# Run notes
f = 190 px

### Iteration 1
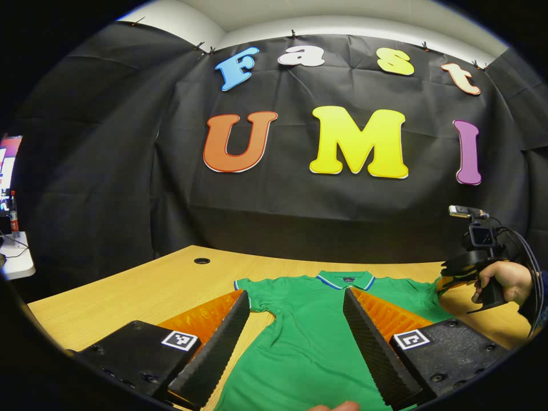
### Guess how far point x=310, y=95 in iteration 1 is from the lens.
588 millimetres.


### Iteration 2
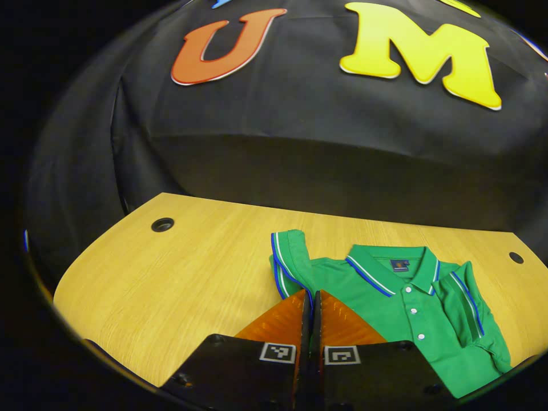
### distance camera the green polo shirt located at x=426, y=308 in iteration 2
136 millimetres.

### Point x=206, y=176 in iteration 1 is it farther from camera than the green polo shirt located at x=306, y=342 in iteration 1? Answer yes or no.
Yes.


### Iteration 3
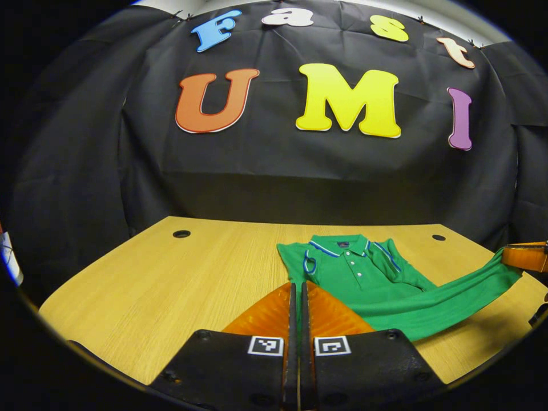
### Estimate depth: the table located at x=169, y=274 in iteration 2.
218 millimetres.


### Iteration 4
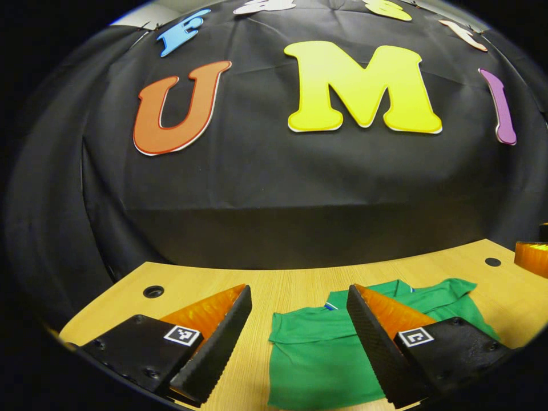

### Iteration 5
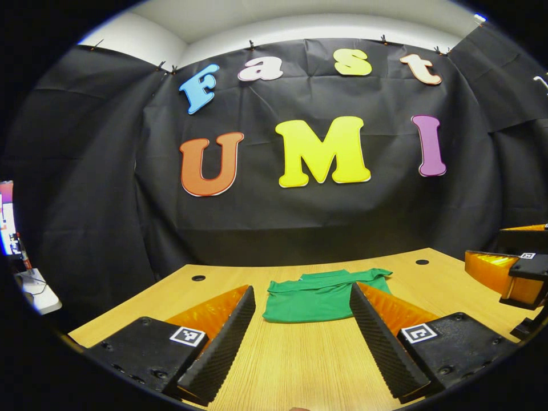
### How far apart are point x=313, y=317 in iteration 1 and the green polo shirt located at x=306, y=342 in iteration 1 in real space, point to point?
74 millimetres.

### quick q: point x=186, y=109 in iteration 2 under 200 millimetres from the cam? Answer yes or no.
No.

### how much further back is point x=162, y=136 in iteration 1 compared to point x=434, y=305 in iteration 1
458 millimetres.

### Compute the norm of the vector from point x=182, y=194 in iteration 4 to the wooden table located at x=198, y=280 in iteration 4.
217 millimetres.

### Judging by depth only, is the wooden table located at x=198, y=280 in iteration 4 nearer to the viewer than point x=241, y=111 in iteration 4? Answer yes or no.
No.

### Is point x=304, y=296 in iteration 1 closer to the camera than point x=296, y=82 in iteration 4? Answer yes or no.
No.

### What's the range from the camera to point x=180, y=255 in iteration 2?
255 millimetres.

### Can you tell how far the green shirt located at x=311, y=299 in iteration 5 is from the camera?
412 millimetres.

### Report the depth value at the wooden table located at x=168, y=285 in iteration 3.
278 millimetres.

